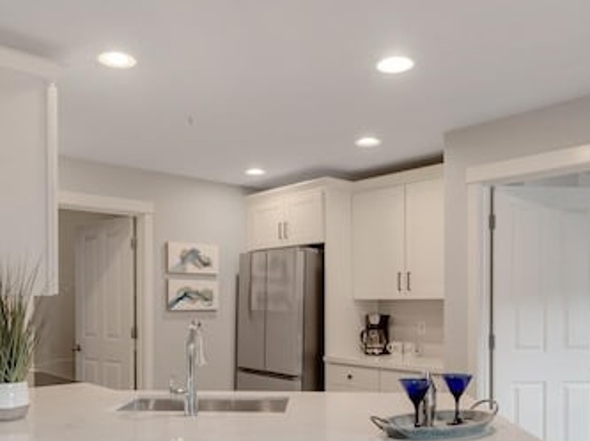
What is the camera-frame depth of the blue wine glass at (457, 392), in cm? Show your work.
Opposite edges: (448, 372), (460, 423)
True span across the line of sight ≈ 16.3 cm
Span in pixels = √((460 − 448)² + (423 − 372)²) = 52 px
Focal length ≈ 580 px
Depth = focal length × true span ÷ span in pixels = 580 × 16.3 ÷ 52 = 181.8 cm
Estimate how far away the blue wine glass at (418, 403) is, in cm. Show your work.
Opposite edges: (409, 376), (425, 426)
True span across the line of sight ≈ 15.8 cm
Span in pixels = √((425 − 409)² + (426 − 376)²) = 52 px
Depth = focal length × true span ÷ span in pixels = 580 × 15.8 ÷ 52 = 176.2 cm
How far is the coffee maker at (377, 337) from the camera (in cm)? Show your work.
Opposite edges: (375, 313), (375, 355)
True span across the line of sight ≈ 33.7 cm
Span in pixels = 355 − 313 = 42 px
Depth = focal length × true span ÷ span in pixels = 580 × 33.7 ÷ 42 = 465.4 cm
